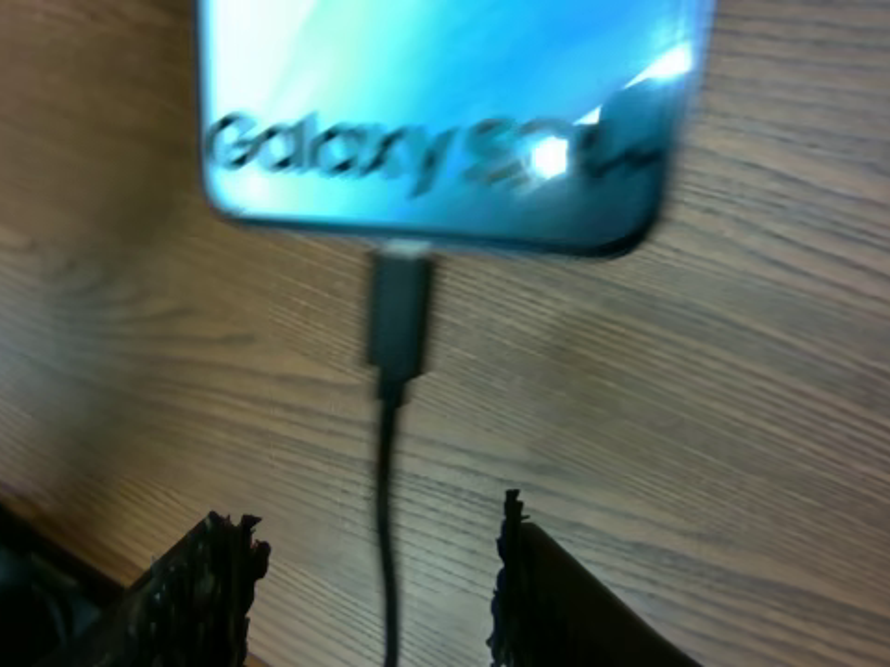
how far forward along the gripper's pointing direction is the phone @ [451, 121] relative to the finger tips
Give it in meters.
0.020 m.
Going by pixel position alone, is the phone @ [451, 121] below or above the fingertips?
Above.
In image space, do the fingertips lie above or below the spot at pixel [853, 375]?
Below.
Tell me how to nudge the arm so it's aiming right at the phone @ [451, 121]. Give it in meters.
Right by 0.010 m / up by 0.063 m.
